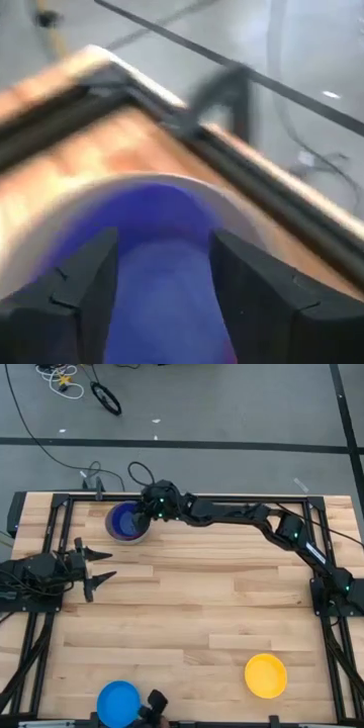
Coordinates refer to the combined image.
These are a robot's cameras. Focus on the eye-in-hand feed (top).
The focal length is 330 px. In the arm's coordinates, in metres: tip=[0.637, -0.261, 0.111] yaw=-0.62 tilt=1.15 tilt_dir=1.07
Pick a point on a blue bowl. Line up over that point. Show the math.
Blue bowl: at (158, 218)
Spot straight below the gripper: (198, 326)
Gap right in the image ~ -0.014 m
Gap up in the image ~ 0.056 m
Image right, in the arm's axes = (cos(yaw), sin(yaw)) = (cos(-0.62), sin(-0.62)) = (0.814, -0.581)
Image up, in the arm's axes = (-sin(yaw), cos(yaw)) = (0.581, 0.814)
Move = gap right * image right + gap up * image up = -0.014 * (0.814, -0.581) + 0.056 * (0.581, 0.814) = (0.021, 0.054) m
Target = tip + move = (0.637, -0.261) + (0.021, 0.054) = (0.658, -0.207) m
Length of the move = sqrt(0.021**2 + 0.054**2) = 0.058 m
Lined up before the move (within 0.02 m)? 0.058 >= 0.02, so no
